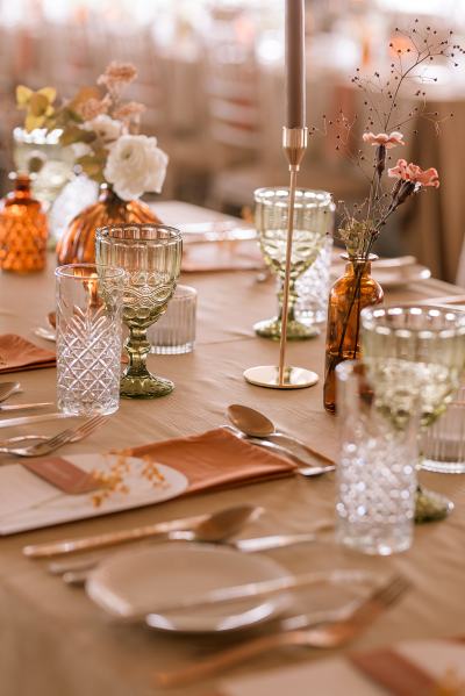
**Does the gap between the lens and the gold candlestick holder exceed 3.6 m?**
No.

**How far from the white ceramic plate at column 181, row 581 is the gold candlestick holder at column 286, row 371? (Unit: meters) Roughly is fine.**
0.7 m.

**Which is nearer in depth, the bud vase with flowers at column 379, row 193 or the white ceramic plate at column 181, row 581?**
The white ceramic plate.

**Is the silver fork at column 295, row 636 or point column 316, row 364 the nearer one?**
The silver fork at column 295, row 636.

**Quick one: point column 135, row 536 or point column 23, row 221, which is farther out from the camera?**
Point column 23, row 221.

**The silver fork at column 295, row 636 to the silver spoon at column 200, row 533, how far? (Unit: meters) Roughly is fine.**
0.2 m.

